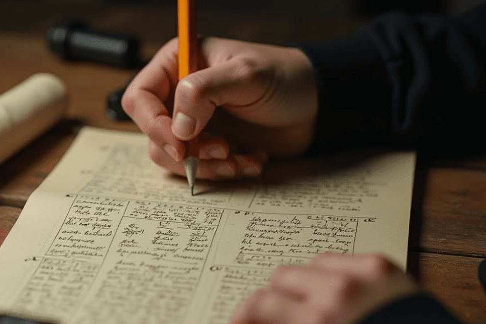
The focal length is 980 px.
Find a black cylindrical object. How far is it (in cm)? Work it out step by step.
Location: (92, 45)
Opposite edges: (46, 34), (138, 55)
Apparent size = sqrt((138 - 46)**2 + (55 - 34)**2) = 94 px
True size ~ 7.6 cm
Distance = focal length * true size / apparent size = 980 * 7.6 / 94 = 79.2 cm
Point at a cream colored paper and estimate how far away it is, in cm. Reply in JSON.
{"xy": [175, 245], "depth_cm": 51.2}
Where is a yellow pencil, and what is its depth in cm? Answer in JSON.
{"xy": [188, 12], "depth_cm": 58.0}
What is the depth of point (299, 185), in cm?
58.3
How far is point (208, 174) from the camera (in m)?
0.58
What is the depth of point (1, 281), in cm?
48.5
